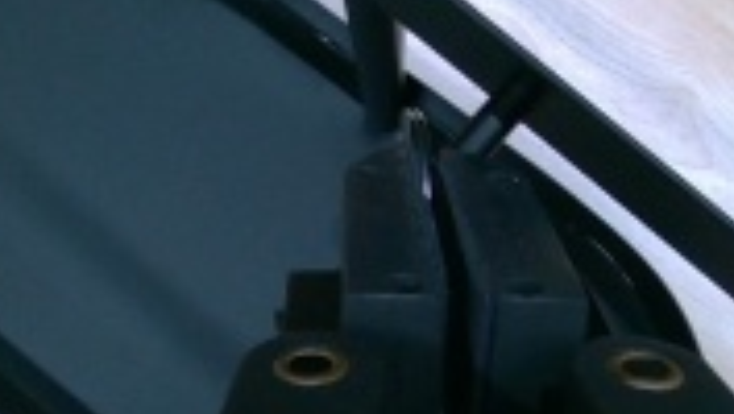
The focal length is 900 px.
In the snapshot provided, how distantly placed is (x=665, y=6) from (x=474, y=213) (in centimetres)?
23.9

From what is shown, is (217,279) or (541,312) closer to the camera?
(541,312)

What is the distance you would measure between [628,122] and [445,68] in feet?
0.21

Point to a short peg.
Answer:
(499, 113)

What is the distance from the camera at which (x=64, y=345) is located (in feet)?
0.95

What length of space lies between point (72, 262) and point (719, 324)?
0.21m

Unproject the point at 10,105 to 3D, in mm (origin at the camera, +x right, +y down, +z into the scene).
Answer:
(-119, -34, 297)

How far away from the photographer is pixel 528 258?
0.09 metres

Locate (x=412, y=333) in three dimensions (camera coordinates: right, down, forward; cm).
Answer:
(0.4, 1.1, 8.1)

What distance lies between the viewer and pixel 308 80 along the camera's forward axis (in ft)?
0.97

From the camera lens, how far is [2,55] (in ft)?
0.98

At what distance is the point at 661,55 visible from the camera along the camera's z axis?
0.30 meters

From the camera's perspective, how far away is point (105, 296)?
0.29m

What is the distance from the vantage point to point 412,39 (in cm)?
29.7

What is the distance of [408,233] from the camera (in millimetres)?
91

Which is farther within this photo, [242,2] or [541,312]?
[242,2]

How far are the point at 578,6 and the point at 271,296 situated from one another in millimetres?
141
